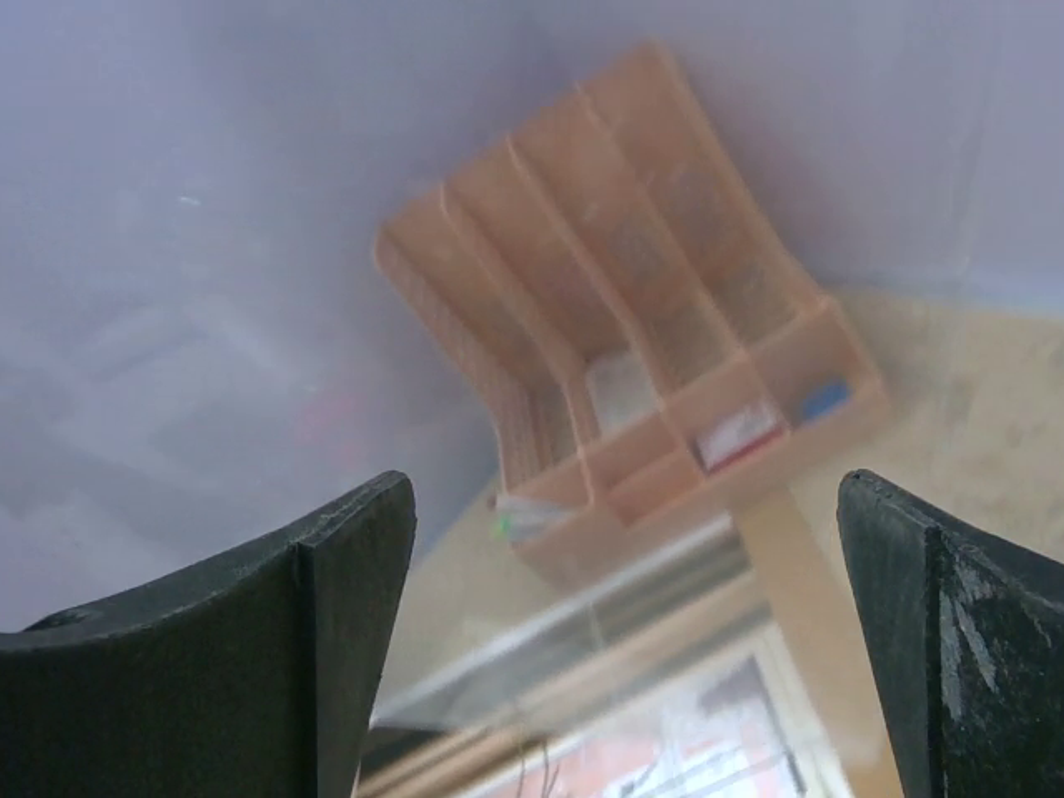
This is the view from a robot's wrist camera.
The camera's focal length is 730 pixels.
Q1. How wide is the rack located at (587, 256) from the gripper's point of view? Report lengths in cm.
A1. Around 33.2 centimeters

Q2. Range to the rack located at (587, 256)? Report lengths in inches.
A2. Around 28.9 inches

